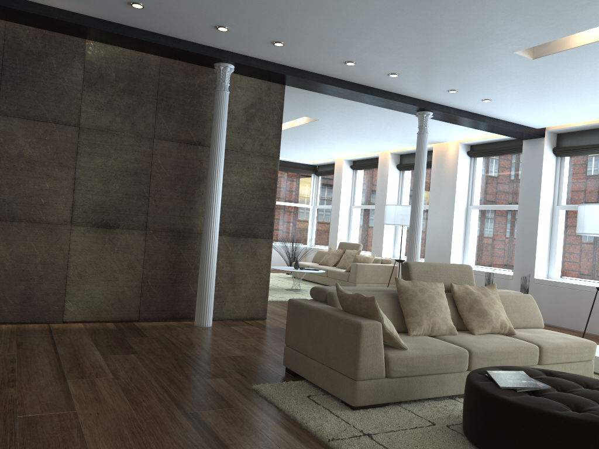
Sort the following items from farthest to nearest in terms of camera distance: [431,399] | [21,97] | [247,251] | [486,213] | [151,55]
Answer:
1. [486,213]
2. [247,251]
3. [151,55]
4. [21,97]
5. [431,399]

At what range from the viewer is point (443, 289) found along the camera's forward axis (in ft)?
14.4

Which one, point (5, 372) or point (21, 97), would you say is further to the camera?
point (21, 97)

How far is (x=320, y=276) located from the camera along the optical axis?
10.9 m

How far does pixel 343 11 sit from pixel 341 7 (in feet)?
0.22

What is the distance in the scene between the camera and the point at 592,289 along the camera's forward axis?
288 inches

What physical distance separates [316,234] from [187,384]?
1112 cm

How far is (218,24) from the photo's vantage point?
4859mm

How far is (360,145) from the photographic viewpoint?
10.8 m

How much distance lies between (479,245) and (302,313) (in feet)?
21.3

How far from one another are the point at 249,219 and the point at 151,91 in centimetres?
181

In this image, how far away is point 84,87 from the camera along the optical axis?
208 inches

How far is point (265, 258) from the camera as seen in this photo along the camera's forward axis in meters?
6.34

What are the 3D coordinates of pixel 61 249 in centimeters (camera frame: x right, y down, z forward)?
(-240, 25, 524)

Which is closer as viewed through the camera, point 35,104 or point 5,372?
point 5,372

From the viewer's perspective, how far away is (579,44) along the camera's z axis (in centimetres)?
469

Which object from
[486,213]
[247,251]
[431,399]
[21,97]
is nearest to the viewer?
[431,399]

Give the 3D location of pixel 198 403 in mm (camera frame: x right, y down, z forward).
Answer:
(-641, 1129, 3277)

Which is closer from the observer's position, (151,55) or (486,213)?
(151,55)

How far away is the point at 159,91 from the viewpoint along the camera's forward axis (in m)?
5.66

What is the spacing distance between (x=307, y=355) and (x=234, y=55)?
340 centimetres

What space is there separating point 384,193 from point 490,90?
5.44 meters

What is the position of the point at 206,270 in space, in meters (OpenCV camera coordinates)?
(-1.01, 0.50, 5.67)
